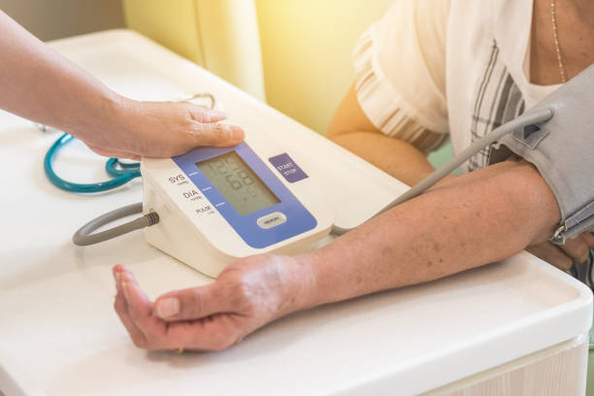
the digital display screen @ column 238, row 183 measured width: 3.8cm.
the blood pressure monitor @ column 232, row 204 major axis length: 14.4cm.
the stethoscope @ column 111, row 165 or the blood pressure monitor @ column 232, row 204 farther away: The stethoscope.
